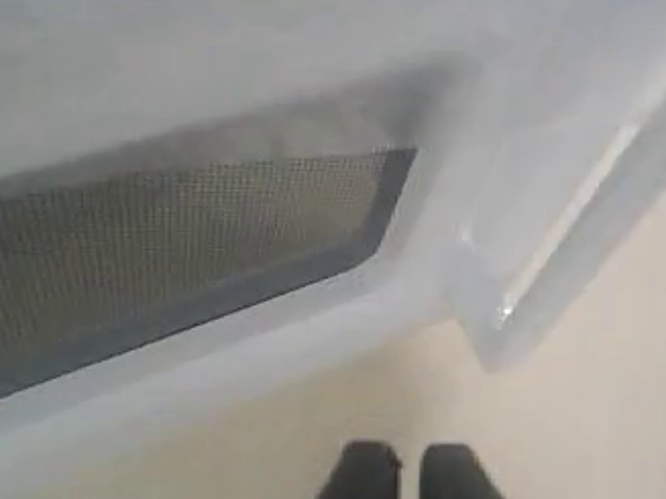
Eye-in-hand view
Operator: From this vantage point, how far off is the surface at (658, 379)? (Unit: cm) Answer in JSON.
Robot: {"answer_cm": 40.1}
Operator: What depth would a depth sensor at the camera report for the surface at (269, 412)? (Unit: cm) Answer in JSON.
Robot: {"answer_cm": 38.2}
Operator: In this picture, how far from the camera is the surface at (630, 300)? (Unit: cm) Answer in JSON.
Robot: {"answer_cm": 41.7}
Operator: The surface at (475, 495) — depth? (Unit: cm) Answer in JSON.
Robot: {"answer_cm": 9.9}
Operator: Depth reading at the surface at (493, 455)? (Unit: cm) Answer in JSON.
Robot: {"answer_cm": 38.1}
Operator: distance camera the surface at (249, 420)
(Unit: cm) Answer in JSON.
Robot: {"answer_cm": 37.9}
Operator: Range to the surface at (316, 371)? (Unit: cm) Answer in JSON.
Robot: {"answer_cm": 38.5}
